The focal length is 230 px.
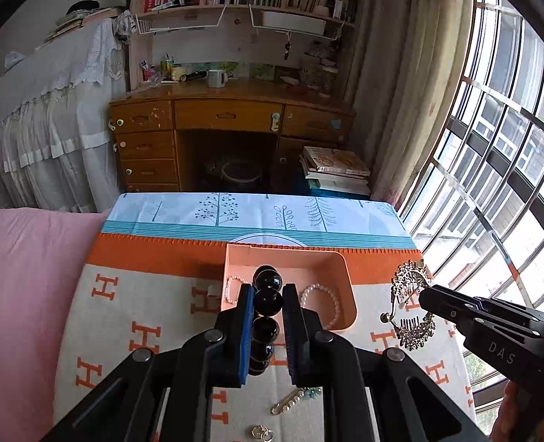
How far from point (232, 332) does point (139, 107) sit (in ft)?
3.721

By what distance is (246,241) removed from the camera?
1.322 feet

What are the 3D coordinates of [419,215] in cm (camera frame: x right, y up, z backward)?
(66.9, 3.5, -90.6)

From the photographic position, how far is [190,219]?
42.5cm

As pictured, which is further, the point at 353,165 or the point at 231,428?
the point at 353,165

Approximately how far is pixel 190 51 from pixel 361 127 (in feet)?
3.655

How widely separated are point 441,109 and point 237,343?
0.751 metres

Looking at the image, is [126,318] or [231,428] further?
[126,318]

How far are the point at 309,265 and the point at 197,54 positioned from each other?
1.449 metres

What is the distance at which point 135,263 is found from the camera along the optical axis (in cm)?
33.3

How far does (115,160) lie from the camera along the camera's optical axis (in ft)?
3.655

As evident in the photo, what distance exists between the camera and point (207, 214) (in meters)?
0.439

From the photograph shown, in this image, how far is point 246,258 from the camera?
1.141 feet

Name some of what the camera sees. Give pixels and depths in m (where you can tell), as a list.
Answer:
- black bead bracelet (267, 301)
- small charm ring (262, 433)
- pink tray (347, 279): 0.317 m
- flower pin (295, 395): 0.226 m
- wooden desk (226, 127): 0.995 m

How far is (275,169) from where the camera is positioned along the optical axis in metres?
1.166

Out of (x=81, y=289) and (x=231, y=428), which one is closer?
(x=231, y=428)

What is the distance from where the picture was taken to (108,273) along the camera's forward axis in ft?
1.012

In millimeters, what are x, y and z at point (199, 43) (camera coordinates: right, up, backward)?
(-433, 1105, -1081)
